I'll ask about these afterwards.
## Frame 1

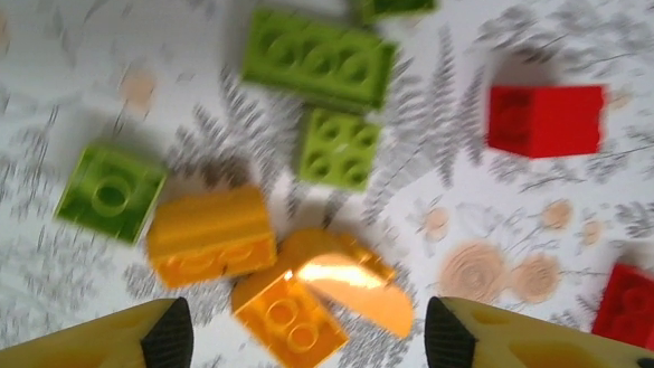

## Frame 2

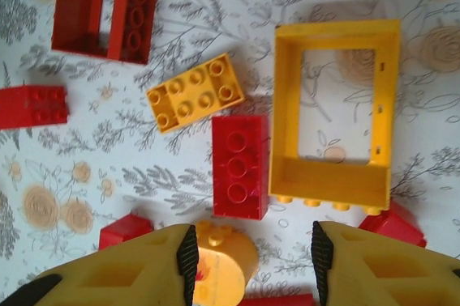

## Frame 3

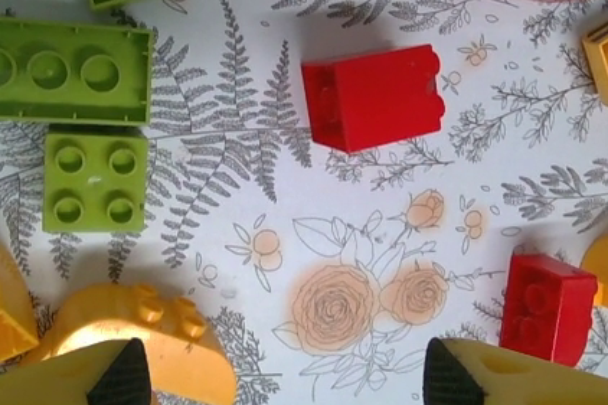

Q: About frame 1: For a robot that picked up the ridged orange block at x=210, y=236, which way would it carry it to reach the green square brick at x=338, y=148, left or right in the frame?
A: Right
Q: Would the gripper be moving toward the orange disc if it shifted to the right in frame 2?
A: Nope
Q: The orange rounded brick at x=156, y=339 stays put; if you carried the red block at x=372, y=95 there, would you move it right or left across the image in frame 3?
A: Left
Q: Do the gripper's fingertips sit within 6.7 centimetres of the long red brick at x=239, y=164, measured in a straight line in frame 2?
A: Nope
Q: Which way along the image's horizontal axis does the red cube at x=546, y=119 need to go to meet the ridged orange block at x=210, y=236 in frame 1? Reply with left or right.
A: Left
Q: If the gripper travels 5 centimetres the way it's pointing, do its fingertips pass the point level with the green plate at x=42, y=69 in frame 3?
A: Nope
